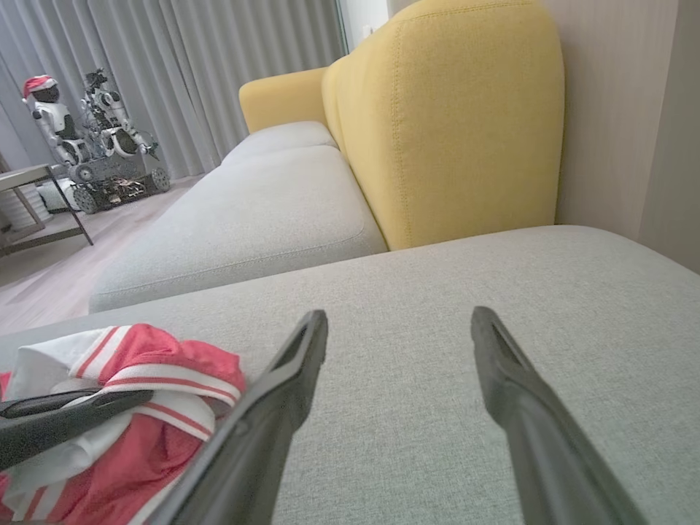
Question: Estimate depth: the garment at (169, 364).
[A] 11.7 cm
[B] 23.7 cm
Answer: B

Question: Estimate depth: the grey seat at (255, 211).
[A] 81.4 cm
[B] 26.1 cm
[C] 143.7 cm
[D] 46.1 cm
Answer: A

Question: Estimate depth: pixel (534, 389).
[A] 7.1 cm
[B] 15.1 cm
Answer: A

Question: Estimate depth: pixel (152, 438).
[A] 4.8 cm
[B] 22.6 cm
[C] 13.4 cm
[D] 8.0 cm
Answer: B

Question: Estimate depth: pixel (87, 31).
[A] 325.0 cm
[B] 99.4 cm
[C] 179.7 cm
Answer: A

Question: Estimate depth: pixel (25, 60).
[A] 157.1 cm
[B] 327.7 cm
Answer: B

